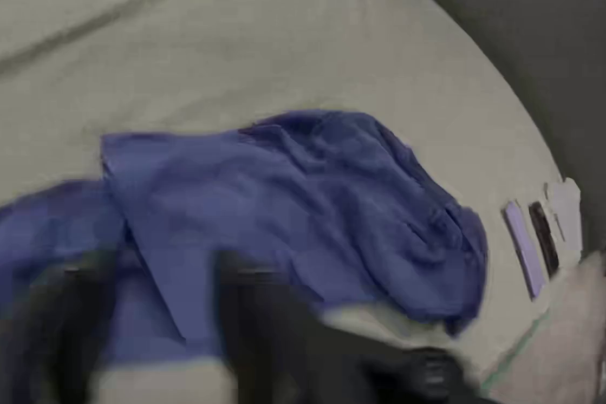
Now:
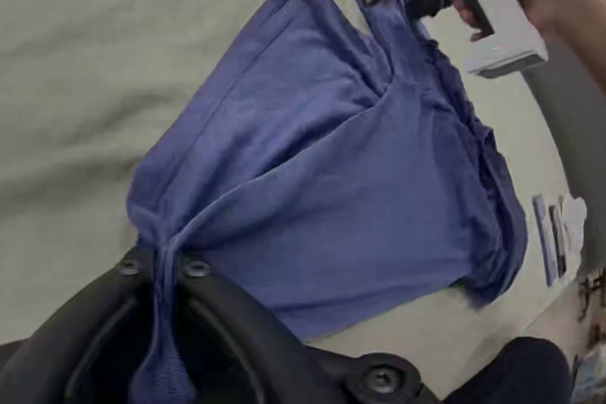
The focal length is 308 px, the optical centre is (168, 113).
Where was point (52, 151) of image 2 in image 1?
out of view
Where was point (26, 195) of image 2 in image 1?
out of view
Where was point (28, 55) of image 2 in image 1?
out of view
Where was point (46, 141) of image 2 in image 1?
out of view
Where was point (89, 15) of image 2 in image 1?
out of view
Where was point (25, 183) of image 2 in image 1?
out of view
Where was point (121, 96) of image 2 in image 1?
out of view
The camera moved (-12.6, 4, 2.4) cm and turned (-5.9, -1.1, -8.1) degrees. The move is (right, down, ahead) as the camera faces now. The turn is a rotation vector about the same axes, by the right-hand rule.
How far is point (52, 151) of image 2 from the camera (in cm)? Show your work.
Same point in image 1: out of view, so can't triangulate
Depth by eye ≈ 17.1 cm
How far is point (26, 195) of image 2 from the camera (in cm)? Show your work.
Same point in image 1: out of view, so can't triangulate
Depth by eye ≈ 15.4 cm
